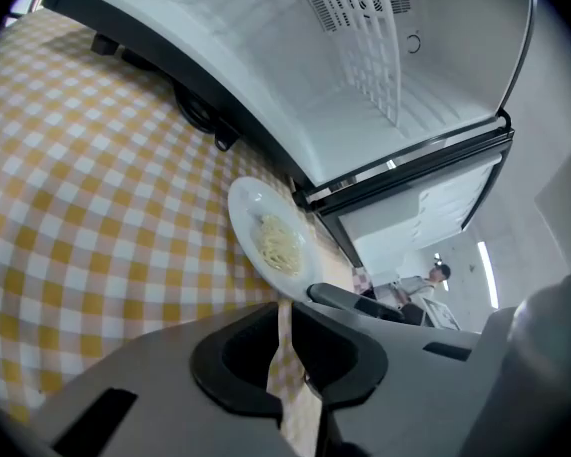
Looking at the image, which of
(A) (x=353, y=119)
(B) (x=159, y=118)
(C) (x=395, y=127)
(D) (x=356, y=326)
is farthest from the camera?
(A) (x=353, y=119)

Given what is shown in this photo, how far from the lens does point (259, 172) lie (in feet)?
0.660

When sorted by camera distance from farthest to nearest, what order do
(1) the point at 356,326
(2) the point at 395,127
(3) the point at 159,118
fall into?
1. (2) the point at 395,127
2. (3) the point at 159,118
3. (1) the point at 356,326

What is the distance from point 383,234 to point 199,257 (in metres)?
0.281

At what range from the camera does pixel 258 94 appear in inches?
5.56

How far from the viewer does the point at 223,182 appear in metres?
0.136

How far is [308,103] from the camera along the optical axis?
28.8cm

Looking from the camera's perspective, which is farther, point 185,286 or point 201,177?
point 201,177

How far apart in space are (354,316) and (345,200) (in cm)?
20.3

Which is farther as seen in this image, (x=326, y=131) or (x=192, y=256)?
(x=326, y=131)

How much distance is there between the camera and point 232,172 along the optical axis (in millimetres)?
152

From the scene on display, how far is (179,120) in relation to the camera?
0.107 meters

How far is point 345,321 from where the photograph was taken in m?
0.074

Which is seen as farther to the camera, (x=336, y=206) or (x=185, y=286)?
(x=336, y=206)

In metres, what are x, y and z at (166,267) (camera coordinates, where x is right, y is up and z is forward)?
(-0.070, -0.023, 0.074)

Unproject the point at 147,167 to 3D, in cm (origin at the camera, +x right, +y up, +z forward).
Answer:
(-9.3, 4.2, 7.7)

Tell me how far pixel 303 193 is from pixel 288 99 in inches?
8.62

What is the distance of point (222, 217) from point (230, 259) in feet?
0.119

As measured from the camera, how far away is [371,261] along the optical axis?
0.393 m

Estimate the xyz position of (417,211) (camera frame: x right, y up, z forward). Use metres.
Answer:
(0.215, 0.028, 0.202)

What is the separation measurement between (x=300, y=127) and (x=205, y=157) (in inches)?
9.69

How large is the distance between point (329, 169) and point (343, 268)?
0.293 meters

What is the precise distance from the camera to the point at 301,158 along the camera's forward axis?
0.706ft
